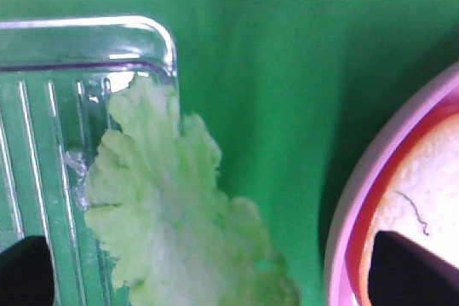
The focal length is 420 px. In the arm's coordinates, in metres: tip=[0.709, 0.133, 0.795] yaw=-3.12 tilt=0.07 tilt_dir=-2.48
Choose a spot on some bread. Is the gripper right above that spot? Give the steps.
Bread: at (432, 199)
Spot straight below the gripper: (210, 263)
Gap right in the image ~ 0.088 m
Gap up in the image ~ 0.002 m
Image right, in the arm's axes = (cos(yaw), sin(yaw)) = (cos(-3.12), sin(-3.12)) = (-1.000, -0.022)
Image up, in the arm's axes = (-sin(yaw), cos(yaw)) = (0.022, -1.000)
Move = gap right * image right + gap up * image up = 0.088 * (-1.000, -0.022) + 0.002 * (0.022, -1.000) = (-0.088, -0.004) m
Target = tip + move = (0.709, 0.133) + (-0.088, -0.004) = (0.621, 0.129) m
Distance to move = sqrt((-0.088)**2 + (-0.004)**2) = 0.088 m
Lined up (within 0.02 m)? 0.088 >= 0.02, so no
